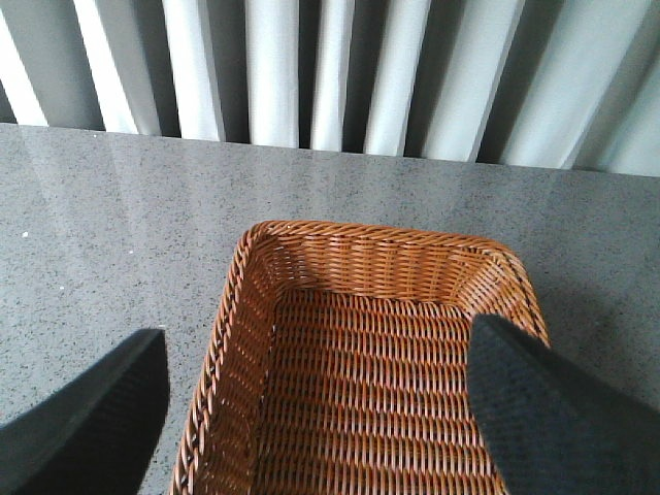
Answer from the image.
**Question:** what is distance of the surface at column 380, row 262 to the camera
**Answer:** 45.4cm.

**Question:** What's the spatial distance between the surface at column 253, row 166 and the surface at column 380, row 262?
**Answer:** 24.1cm.

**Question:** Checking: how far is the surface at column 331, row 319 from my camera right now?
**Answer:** 44.3cm.

